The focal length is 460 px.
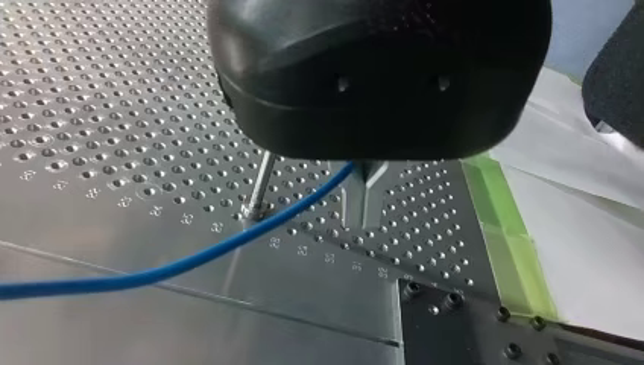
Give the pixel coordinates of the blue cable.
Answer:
[189,263]

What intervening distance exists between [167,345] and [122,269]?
54 mm

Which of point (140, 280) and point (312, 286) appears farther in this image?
point (312, 286)

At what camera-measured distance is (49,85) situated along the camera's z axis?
14.08 inches

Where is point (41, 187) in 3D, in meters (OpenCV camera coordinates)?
(-0.175, -0.006, 0.285)

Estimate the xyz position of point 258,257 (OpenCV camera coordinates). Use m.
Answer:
(-0.044, 0.040, 0.300)

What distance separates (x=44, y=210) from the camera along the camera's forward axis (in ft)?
0.898

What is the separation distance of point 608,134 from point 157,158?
74.7 centimetres

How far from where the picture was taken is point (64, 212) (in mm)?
277

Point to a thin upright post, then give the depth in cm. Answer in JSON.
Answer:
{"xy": [260, 186], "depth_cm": 31.1}

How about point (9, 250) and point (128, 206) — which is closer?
point (9, 250)

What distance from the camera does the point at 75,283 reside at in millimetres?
246

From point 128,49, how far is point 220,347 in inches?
12.37

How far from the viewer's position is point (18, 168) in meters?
0.290

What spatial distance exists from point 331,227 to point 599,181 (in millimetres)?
403

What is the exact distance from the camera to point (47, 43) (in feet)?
1.310

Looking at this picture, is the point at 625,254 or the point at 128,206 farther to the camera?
the point at 625,254

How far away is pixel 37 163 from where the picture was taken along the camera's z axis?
298mm

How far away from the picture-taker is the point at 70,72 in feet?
1.244
